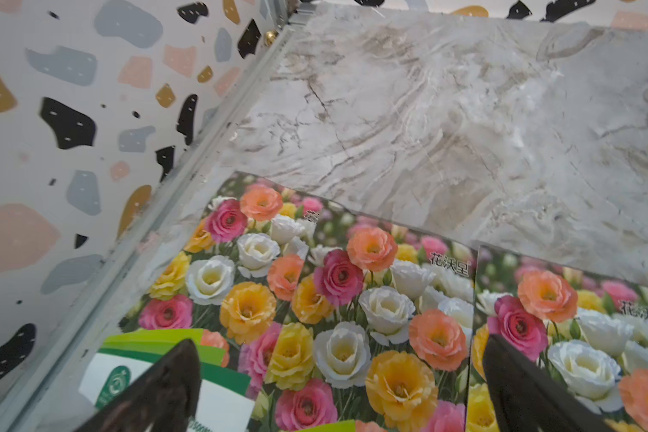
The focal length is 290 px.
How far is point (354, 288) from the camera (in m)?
0.20
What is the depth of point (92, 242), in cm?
27.0
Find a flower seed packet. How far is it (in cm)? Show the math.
Location: (371, 356)
Edge pixels: (286, 315), (471, 329)
Size in the image = √((471 - 286)² + (329 - 315)²) = 186 px
Physical size ≈ 11.8 cm
Distance from the camera = focal length · physical size / size in the image = 290 · 11.8 / 186 = 18.4 cm
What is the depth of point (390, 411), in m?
0.16
